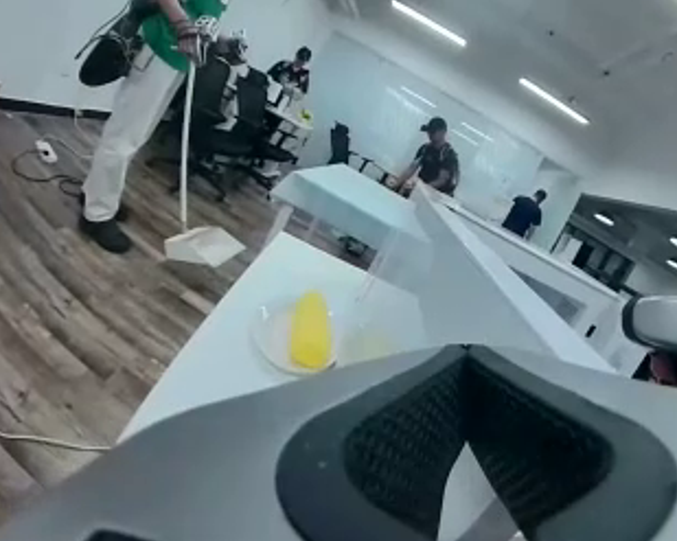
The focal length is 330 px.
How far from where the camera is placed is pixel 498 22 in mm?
3728

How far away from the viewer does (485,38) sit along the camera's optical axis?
428.8 cm

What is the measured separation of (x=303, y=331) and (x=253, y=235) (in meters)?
2.328

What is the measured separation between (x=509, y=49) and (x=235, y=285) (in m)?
5.842

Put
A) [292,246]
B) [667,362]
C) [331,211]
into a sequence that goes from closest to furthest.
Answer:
[667,362] < [292,246] < [331,211]

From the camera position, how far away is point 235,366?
0.397m

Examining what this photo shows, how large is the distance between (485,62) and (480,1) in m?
1.162

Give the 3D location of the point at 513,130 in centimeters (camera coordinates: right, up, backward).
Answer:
(290.7, 236.9, -472.5)

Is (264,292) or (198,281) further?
(198,281)

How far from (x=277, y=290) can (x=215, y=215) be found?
2.238 metres

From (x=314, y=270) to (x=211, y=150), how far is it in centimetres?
243.5

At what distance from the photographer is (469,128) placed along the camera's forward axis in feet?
16.008

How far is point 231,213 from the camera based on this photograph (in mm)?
2774

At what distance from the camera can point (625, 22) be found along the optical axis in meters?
2.041

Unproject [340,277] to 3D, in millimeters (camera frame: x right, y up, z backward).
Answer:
(4, -14, -743)

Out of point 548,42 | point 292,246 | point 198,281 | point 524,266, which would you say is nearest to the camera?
point 524,266

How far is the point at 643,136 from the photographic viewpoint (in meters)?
3.207

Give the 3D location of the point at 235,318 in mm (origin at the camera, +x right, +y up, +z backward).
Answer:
(-136, -65, -469)

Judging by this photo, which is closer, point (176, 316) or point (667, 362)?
point (667, 362)

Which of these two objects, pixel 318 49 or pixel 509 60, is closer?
pixel 509 60

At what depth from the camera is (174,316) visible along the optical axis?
1637 millimetres

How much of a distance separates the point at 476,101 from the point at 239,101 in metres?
3.862

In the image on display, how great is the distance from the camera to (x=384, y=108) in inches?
201.48
